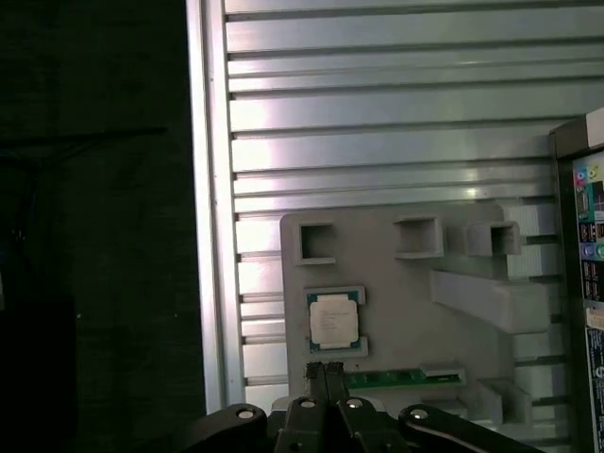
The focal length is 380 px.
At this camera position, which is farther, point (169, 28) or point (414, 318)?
point (169, 28)

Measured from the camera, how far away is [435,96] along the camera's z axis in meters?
0.367

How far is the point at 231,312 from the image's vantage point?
1.174 feet

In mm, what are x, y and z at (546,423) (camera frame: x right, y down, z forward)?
(240, 187, 361)

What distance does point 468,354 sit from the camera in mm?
355

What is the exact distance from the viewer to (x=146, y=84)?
3.891ft

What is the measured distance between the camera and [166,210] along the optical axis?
117.6cm

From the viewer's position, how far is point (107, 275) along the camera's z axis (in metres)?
1.173

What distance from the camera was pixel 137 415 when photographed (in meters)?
1.161

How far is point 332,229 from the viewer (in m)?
0.357

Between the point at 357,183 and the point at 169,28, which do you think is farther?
the point at 169,28

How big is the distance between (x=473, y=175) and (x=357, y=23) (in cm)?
18.9

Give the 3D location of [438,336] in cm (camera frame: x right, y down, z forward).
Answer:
(13.1, 10.0, 35.5)

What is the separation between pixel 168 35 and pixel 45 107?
1.499 ft

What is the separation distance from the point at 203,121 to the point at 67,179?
1046 mm

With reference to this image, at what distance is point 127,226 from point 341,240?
100.7 centimetres

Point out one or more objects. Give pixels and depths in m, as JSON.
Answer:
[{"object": "green strip", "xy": [397, 379], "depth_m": 0.337}, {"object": "cpu", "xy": [332, 318], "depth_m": 0.337}]
